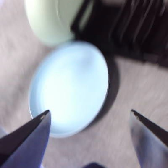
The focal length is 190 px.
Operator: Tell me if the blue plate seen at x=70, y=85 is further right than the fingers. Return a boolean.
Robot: false
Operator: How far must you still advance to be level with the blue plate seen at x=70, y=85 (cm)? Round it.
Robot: 27 centimeters
